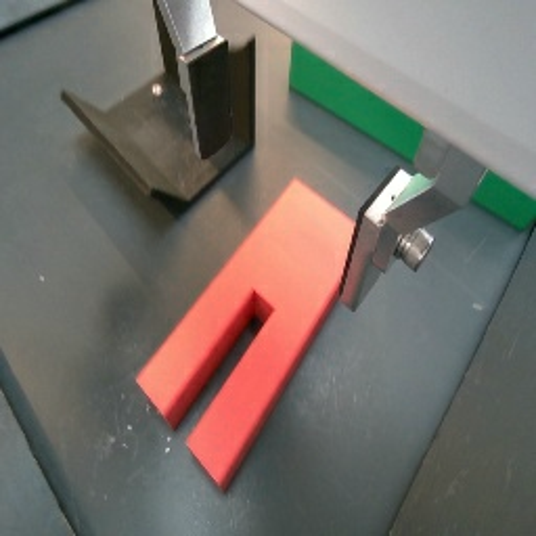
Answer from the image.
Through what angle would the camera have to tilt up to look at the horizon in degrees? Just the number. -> 56
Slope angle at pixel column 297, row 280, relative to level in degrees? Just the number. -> 0
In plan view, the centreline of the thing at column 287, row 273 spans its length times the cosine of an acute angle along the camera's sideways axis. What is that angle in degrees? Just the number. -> 52
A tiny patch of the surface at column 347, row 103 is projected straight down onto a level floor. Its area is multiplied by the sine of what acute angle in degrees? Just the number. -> 1
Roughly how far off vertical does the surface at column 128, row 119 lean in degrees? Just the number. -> 90
